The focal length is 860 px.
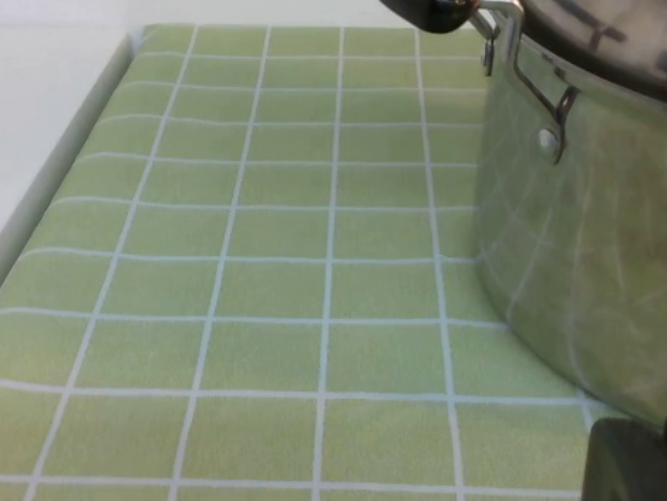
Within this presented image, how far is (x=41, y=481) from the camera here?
30.8 cm

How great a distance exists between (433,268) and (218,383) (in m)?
0.120

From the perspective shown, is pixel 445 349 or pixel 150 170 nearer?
pixel 445 349

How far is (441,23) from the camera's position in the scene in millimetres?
248

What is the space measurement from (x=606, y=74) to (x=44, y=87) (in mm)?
401

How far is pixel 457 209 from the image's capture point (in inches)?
17.46

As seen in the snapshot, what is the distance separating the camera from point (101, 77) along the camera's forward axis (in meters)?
0.574

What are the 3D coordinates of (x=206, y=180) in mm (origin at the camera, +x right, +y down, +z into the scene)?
(-69, -39, 470)

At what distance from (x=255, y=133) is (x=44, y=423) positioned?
0.774ft

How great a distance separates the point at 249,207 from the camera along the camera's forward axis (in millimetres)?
448

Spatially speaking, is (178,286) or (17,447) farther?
(178,286)

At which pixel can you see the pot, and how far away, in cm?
[617, 254], 29.2 cm

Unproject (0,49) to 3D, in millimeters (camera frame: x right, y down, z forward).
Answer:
(-234, -142, 607)

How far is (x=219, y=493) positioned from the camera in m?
0.304

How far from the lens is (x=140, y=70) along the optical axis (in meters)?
0.578

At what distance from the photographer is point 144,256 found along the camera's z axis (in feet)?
1.358

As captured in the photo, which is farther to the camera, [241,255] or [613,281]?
[241,255]

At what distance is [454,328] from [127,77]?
30.9 centimetres
